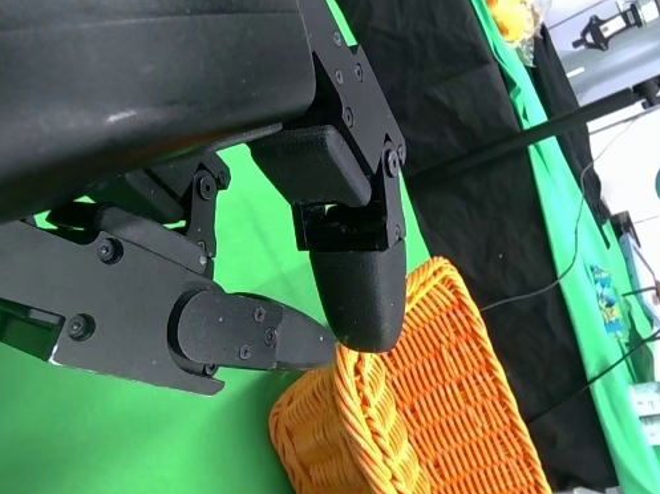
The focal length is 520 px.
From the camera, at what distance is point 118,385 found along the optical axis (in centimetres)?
23.1

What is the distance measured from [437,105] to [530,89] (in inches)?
6.64

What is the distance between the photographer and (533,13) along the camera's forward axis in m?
0.865

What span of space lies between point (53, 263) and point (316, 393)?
19.9 cm

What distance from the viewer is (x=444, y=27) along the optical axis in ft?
2.549

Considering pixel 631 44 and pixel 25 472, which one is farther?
pixel 631 44

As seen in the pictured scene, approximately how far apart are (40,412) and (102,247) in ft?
0.488

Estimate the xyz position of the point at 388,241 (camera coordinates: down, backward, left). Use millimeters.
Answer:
(-1, -126, -14)

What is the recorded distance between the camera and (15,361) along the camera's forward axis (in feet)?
0.654

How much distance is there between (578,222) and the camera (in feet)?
2.888

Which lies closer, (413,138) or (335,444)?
(335,444)

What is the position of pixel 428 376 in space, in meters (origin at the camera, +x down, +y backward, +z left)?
(0.097, -0.390, -0.074)

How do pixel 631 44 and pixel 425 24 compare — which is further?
pixel 631 44

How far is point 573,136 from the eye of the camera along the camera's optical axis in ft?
3.504

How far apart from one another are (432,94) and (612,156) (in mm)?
1205

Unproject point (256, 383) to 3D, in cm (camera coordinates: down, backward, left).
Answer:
(7.8, -29.9, 4.2)

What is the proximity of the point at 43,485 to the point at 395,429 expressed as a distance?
0.811ft

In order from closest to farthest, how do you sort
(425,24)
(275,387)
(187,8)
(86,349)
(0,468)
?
(187,8)
(86,349)
(0,468)
(275,387)
(425,24)

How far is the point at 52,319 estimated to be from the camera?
0.271 feet

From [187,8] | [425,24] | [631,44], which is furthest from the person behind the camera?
[631,44]

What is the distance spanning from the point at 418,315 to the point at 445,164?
0.491 meters

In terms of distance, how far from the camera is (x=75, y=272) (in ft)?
0.275

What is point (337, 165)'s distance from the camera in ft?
0.358
